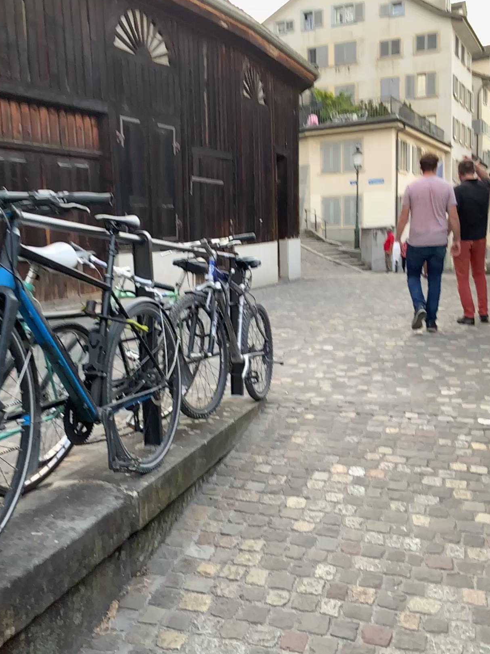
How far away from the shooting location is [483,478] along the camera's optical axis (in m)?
3.17

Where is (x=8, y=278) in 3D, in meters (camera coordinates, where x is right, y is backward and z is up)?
(-0.65, -1.77, 0.13)

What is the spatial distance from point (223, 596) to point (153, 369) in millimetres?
960

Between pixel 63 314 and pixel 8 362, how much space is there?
22.7 inches

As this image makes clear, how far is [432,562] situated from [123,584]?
1.18 metres

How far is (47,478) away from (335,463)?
1.59m

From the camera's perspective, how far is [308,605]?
2.25m

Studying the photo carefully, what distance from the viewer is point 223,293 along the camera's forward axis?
4028 mm

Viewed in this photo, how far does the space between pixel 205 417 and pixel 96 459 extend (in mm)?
856

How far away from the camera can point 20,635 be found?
5.78 ft

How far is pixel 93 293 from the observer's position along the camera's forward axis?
2371mm

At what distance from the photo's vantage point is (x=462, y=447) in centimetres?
354

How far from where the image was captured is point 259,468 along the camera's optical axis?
133 inches

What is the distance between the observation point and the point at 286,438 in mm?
3767

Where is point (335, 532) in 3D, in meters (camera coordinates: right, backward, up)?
(0.38, -2.72, -0.87)

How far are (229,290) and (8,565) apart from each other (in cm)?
254

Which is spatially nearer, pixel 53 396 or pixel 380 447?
pixel 53 396

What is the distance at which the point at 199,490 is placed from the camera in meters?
3.14

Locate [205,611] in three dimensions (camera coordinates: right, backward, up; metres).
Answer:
(-0.14, -2.24, -0.99)
